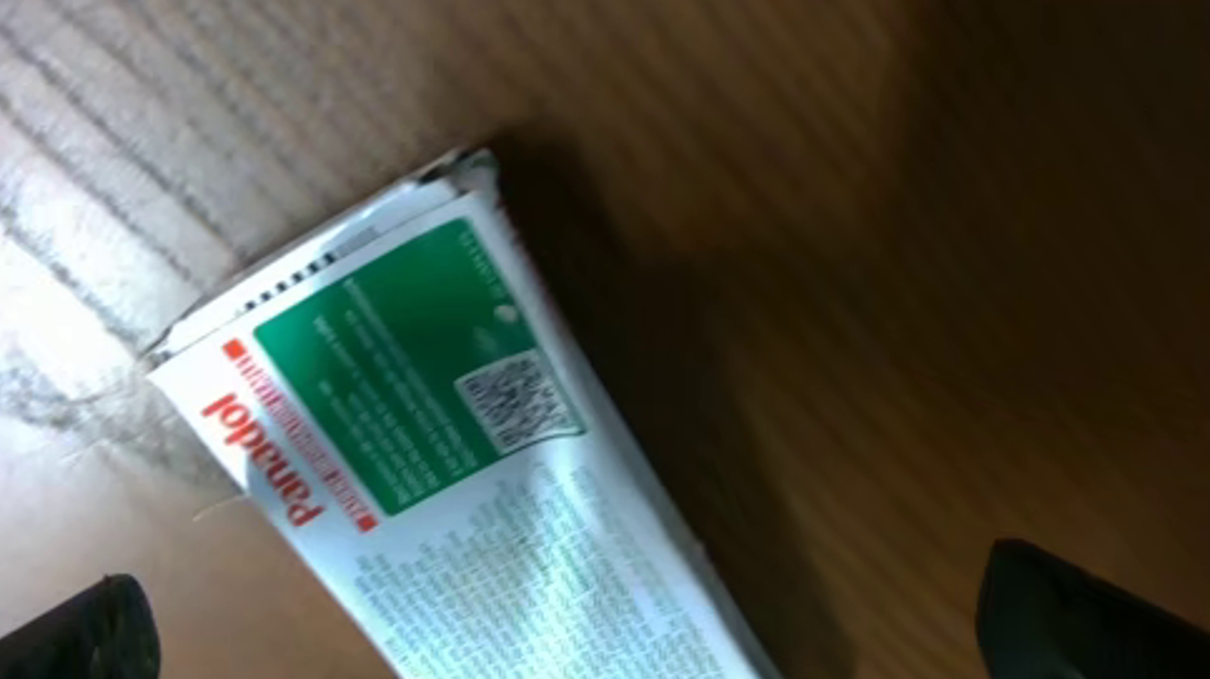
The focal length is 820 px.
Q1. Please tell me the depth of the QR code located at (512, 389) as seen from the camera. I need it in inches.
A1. 4

